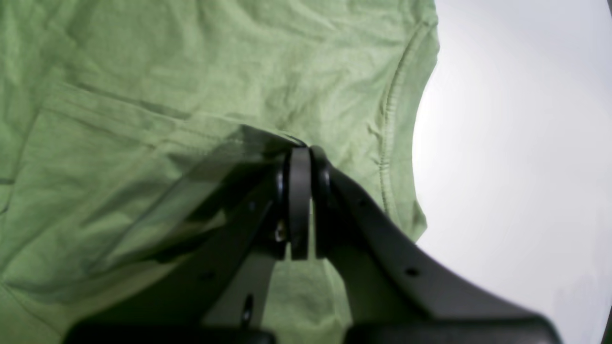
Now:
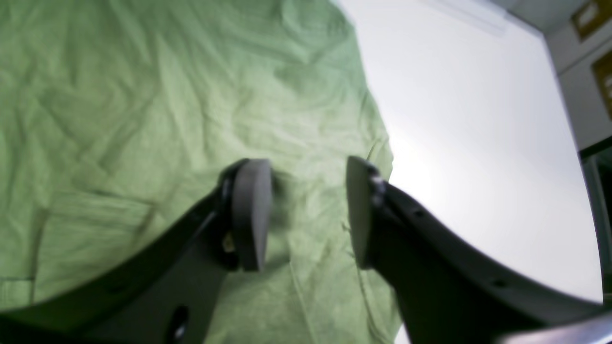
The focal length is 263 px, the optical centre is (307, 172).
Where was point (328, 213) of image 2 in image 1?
[353, 112]
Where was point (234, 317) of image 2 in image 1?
hidden
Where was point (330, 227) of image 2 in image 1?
[354, 129]
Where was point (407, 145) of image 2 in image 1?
[457, 36]
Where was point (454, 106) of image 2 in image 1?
out of view
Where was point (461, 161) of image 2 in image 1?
[519, 63]
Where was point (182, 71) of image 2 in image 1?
out of view
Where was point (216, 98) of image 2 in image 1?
out of view
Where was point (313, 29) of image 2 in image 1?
out of view
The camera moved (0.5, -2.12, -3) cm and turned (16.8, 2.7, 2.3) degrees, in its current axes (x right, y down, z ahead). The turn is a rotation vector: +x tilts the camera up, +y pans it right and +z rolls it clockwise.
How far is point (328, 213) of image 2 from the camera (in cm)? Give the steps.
Same point in image 1: (353, 112)
Lens distortion: small
Corrected for the turn = (353, 112) rotated by (-16.8, -2.7, -2.3) degrees = (338, 189)
Parallax in y = 189 − 213 = -24 px
Pixels from centre = 189 − 172 = 17 px
Depth = (focal length × move down − pixels from centre × move ahead) / parallax = (263 × (-2.12) − 17 × (-3)) / (-24) = (-557.56 − (-51)) / (-24) = -506.56 / (-24) = 21.1 cm
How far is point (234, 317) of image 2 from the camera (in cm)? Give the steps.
Same point in image 1: hidden, so can't triangulate
Depth ≈ 16.2 cm
